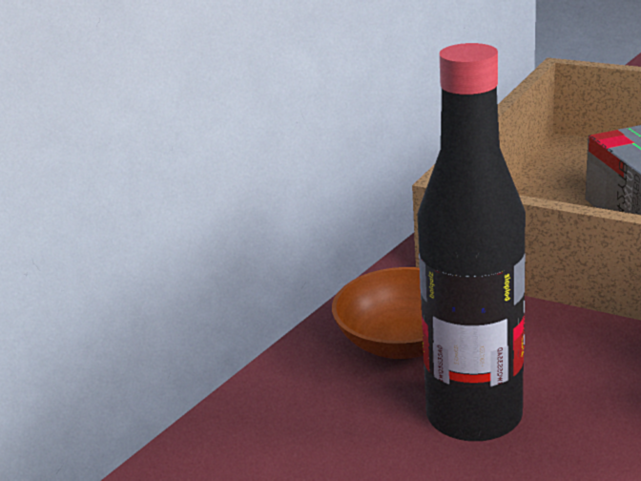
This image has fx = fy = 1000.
depth from camera for the point at (x=546, y=232)
Give it in cm. Tell me briefly.
Answer:
Its depth is about 69.4 cm.
Range to the bowl @ (x=382, y=312), in cm? Tell me briefly.
Answer:
The depth is 71.3 cm.
Which one is less deep in the scene, the bottle @ (x=471, y=260) or the point at (x=548, y=386)? Tell me briefly.
Answer:
the bottle @ (x=471, y=260)
How far is the point at (x=321, y=220) from me, looking through this camera, in cm? Tell me briefly.
Answer:
124.9 cm from the camera.
